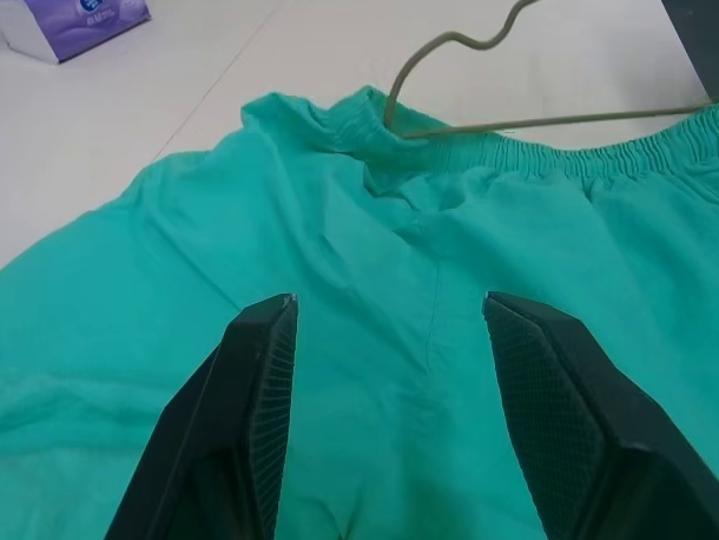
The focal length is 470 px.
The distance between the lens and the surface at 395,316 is 19 centimetres.
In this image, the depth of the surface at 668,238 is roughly 22 centimetres.
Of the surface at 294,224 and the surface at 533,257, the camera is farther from the surface at 294,224.
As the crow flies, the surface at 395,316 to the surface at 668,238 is 14 centimetres.
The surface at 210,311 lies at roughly 21 centimetres from the camera.
